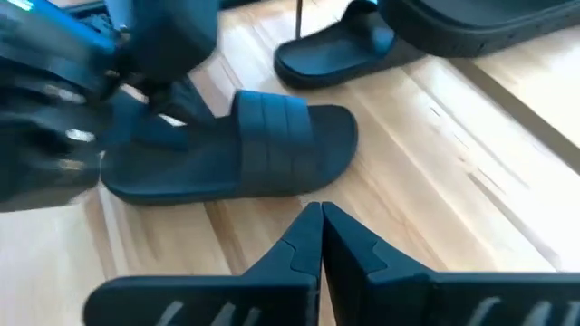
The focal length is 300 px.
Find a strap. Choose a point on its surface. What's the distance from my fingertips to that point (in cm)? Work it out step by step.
Where the fingertips would meet: at (325, 214), depth ≈ 10.9 cm
Strap: at (273, 116), depth ≈ 27.8 cm
Forward = object depth − fingertip depth = 27.8 − 10.9 = 16.9 cm
Right of the fingertips ≈ -3.3 cm
Down from the fingertips ≈ -6.4 cm
Distance = √(forward² + right² + down²) = √(16.9² + (-3.3)² + (-6.4)²) = 18.4 cm
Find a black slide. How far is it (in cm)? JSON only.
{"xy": [458, 28], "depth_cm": 17.0}
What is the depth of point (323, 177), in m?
0.292
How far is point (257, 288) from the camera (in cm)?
3.5
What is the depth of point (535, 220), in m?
0.296
